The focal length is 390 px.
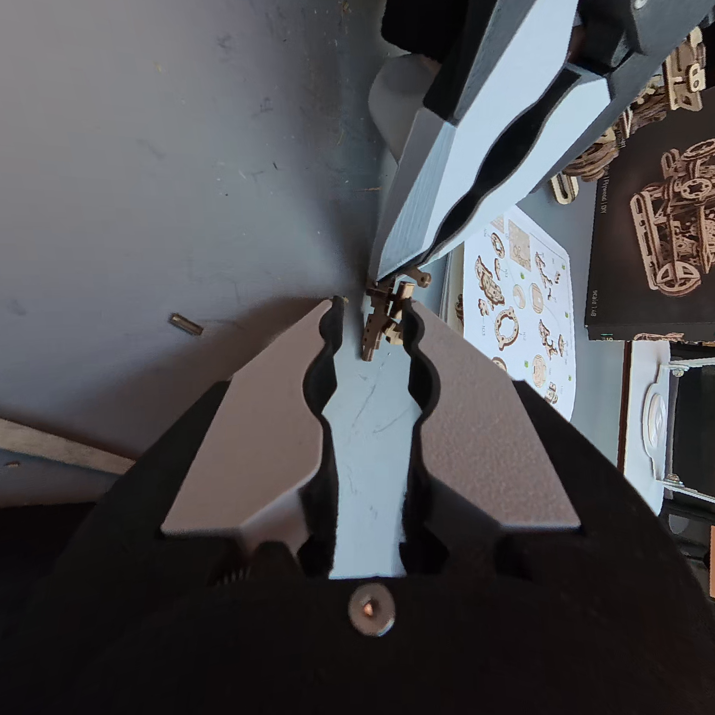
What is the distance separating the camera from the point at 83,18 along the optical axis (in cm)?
10.1

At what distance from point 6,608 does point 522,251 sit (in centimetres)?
26.2

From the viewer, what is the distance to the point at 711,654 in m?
0.049

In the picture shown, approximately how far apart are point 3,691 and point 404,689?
0.048 meters

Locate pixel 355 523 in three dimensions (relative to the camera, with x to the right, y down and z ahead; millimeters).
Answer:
(0, 68, 168)

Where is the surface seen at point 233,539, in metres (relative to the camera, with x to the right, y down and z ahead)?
(-0.019, 0.029, 0.066)

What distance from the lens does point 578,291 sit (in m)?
0.312

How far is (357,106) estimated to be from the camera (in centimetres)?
15.9

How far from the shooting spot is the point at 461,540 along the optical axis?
2.78 inches

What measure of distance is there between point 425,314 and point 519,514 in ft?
0.218

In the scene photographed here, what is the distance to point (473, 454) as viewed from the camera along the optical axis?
7.6cm

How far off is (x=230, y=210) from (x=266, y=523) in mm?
100

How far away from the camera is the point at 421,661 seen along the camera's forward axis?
0.156 ft

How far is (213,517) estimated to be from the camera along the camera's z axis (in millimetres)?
68

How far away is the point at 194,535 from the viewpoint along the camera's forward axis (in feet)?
0.217

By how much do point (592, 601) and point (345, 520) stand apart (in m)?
0.120

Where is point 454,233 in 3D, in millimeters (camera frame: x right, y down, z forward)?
(37, -47, 142)
